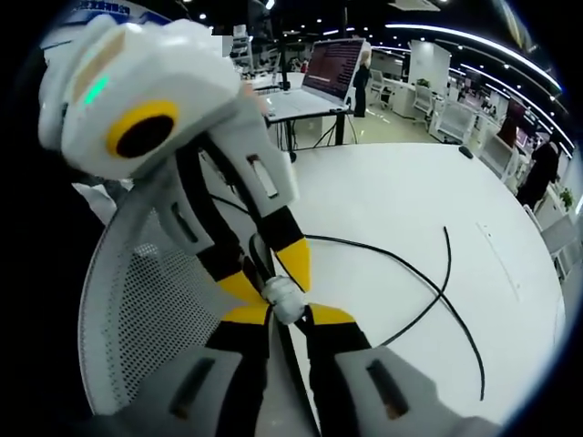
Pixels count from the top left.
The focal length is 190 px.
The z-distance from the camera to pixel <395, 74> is 355.5 centimeters.
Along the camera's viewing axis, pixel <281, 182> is 10.1 centimeters out.
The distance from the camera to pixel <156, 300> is 13.8 centimeters.
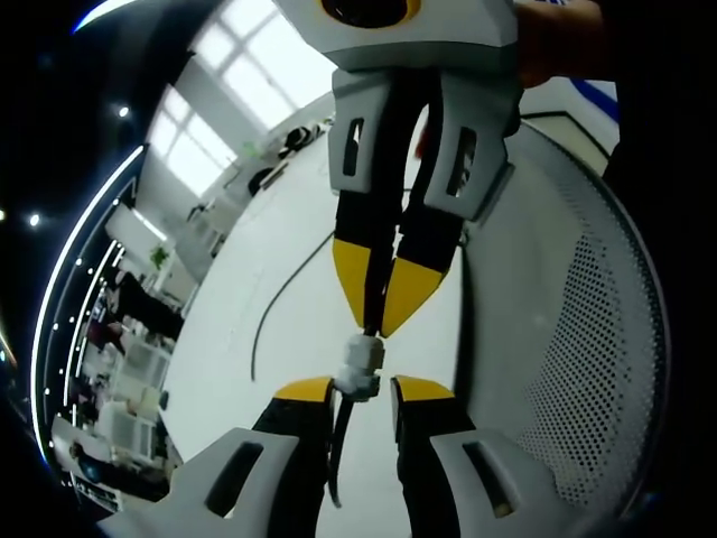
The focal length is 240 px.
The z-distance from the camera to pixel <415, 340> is 32.8 centimeters.
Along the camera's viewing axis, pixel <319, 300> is 48.0 centimeters out.
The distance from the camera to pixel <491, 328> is 27.1 centimeters.
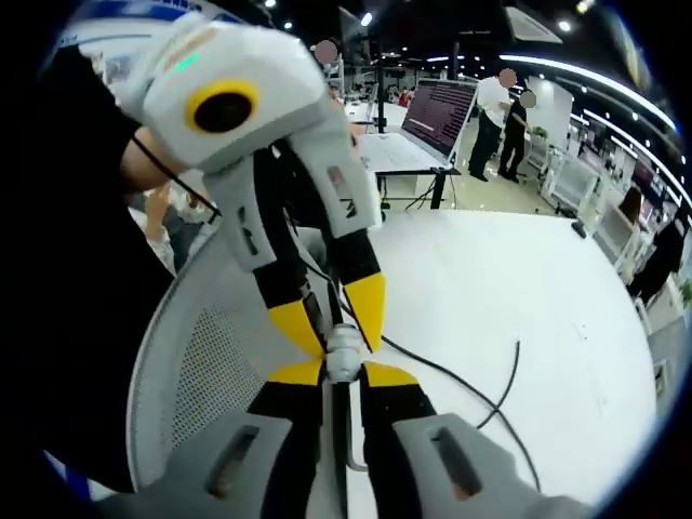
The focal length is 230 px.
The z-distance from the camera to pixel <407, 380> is 8.4 centimeters.
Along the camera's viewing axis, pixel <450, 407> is 26.4 centimeters out.
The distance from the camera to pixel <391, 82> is 424.0 centimeters.
